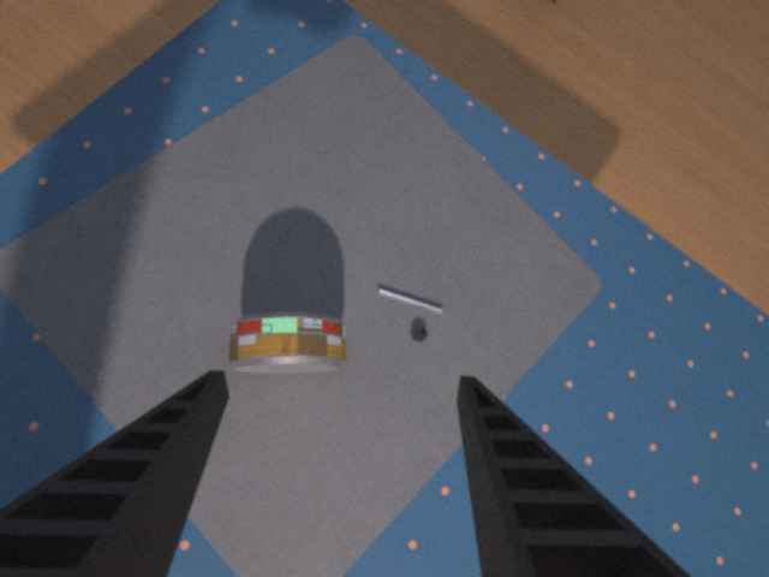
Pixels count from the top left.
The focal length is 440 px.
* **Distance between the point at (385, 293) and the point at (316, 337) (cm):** 11.0
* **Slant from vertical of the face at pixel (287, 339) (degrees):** 89
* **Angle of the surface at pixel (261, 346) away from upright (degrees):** 67
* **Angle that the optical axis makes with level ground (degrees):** 72
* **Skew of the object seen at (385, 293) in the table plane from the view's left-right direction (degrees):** 16
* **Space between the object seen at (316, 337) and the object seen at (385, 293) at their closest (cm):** 5.7
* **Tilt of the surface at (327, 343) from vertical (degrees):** 50
